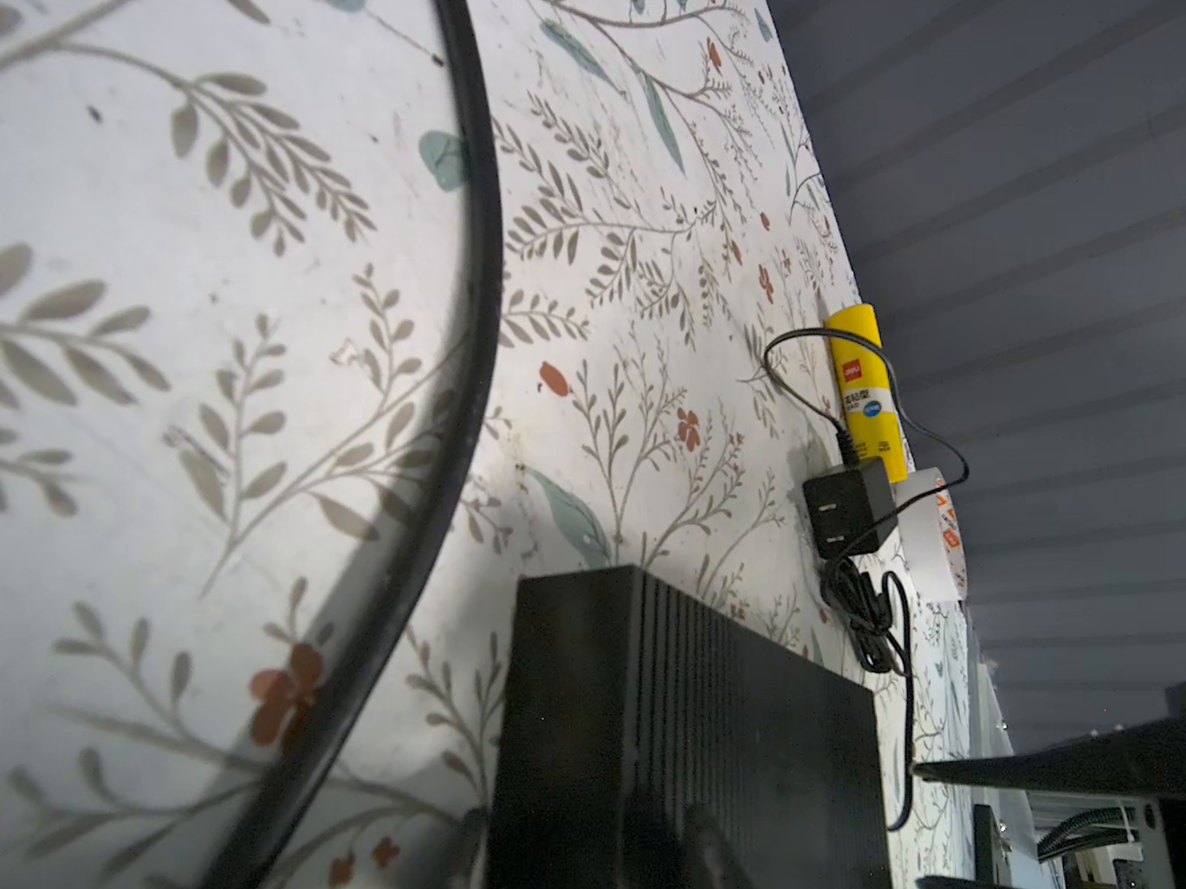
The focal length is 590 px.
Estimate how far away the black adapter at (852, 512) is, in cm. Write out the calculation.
Real size ~ 3.6 cm
Opposite edges: (842, 467), (862, 553)
Size in the image = sqrt((862 - 842)**2 + (553 - 467)**2) = 88 px
Distance = focal length * real size / size in the image = 590 * 3.6 / 88 = 24.1 cm
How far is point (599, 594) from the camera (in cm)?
10.5
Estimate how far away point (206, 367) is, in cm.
8.0
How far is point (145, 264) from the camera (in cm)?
7.6
